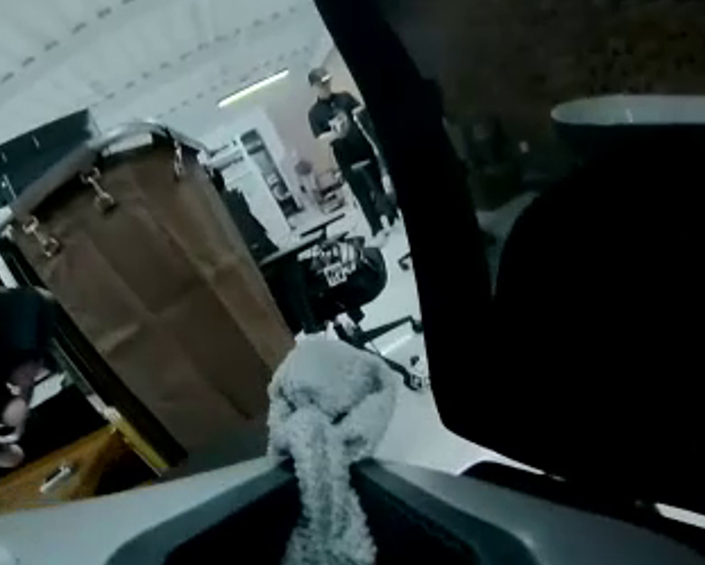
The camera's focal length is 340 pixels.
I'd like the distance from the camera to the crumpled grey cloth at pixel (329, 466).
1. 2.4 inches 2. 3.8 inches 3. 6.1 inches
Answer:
2.
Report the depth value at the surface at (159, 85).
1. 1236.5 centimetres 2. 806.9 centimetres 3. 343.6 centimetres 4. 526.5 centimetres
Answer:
3.
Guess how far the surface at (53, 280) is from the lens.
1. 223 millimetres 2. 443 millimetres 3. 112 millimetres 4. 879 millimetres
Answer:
2.
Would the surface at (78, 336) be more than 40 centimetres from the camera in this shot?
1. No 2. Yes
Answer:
2.
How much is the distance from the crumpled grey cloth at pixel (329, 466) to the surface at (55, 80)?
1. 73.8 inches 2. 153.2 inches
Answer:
2.
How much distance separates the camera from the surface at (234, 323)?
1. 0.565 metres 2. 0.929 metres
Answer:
1.
